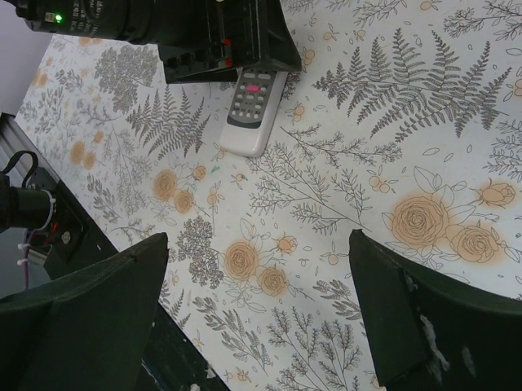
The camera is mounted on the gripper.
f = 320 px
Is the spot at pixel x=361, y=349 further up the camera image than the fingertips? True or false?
False.
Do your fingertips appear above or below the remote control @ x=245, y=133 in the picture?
Below.
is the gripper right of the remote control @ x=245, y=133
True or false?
True.
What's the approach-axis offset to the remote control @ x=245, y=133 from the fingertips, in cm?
18.6 cm.
